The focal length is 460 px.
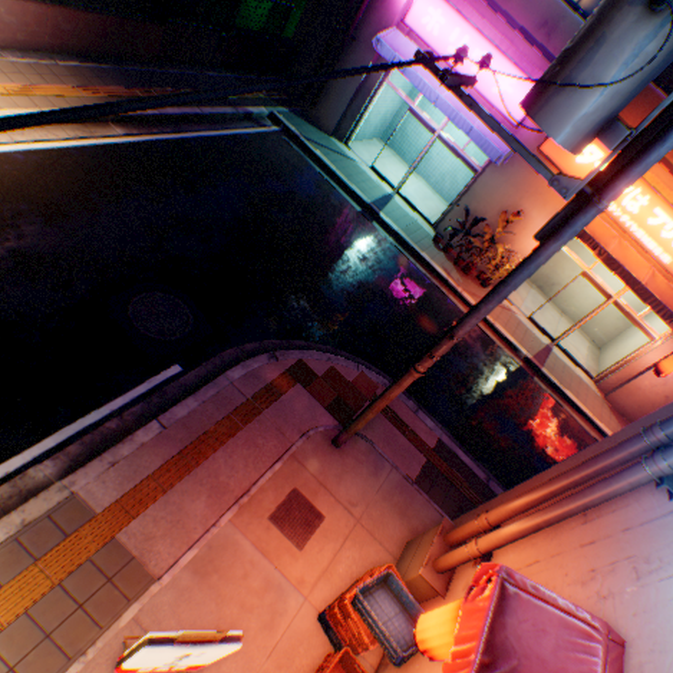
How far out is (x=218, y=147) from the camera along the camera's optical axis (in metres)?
12.4

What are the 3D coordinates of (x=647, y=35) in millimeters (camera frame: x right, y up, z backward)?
(2544, 2450, -3648)

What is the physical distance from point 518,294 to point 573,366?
316 centimetres

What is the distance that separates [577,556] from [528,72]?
1306 cm

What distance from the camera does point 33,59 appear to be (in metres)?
10.3

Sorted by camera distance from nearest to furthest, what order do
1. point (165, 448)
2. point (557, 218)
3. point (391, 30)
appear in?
point (557, 218)
point (165, 448)
point (391, 30)

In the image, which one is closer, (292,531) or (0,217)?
(292,531)

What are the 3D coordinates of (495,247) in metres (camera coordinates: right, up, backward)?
(5.28, 2.92, -14.87)

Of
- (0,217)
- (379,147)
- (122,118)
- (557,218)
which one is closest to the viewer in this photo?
(557,218)

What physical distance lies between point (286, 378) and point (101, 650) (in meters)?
4.58

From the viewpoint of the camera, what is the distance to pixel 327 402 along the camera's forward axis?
8.50 meters

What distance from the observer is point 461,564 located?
20.8ft

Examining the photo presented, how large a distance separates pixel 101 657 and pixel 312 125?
15339 mm

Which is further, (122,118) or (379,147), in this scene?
(379,147)

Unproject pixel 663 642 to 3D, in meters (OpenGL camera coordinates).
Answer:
(2.34, -2.18, -3.07)

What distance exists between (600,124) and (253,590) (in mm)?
6536

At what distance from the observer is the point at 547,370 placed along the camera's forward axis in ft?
45.4

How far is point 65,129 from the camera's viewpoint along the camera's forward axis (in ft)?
32.1

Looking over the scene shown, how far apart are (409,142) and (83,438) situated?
1604cm

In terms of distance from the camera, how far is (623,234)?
1306 cm

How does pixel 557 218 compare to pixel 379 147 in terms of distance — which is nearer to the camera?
pixel 557 218

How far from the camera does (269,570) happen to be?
6135 millimetres

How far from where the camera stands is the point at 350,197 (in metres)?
14.6
